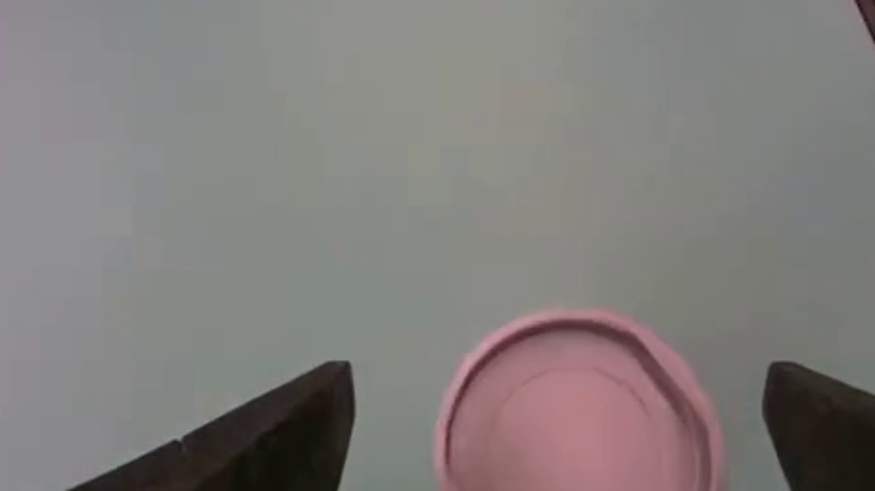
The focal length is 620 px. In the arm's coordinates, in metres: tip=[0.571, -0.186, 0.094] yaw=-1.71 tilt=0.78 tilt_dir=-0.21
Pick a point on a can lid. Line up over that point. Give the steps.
Can lid: at (580, 434)
Where the gripper would land: (544, 423)
Gap right in the image: about 0.007 m
Gap up in the image: about -0.002 m
Image right, in the arm's axes = (cos(yaw), sin(yaw)) = (cos(-1.71), sin(-1.71)) = (-0.139, -0.990)
Image up, in the arm's axes = (-sin(yaw), cos(yaw)) = (0.990, -0.139)
Move = gap right * image right + gap up * image up = 0.007 * (-0.139, -0.990) + (-0.002) * (0.990, -0.139) = (-0.003, -0.007) m
Goal = tip + move = (0.571, -0.186) + (-0.003, -0.007) = (0.568, -0.193) m
Distance to move = sqrt((-0.003)^2 + (-0.007)^2) = 0.008 m
Lined up before moving (within 0.02 m)? 0.008 < 0.02, so yes
